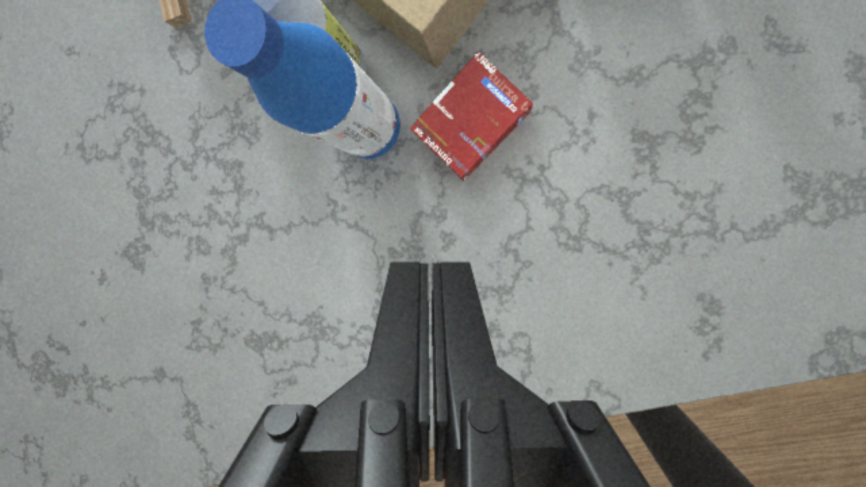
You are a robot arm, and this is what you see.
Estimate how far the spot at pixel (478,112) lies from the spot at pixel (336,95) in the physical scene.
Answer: Approximately 4.6 inches.
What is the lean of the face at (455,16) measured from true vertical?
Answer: Approximately 0 degrees.
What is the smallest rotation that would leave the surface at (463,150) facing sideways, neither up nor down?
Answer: Approximately 90 degrees.
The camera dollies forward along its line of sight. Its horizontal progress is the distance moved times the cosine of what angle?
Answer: Approximately 79 degrees.
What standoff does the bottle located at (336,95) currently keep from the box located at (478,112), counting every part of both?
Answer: Approximately 0.6 inches.
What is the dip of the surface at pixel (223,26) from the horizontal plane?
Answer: Approximately 0 degrees.
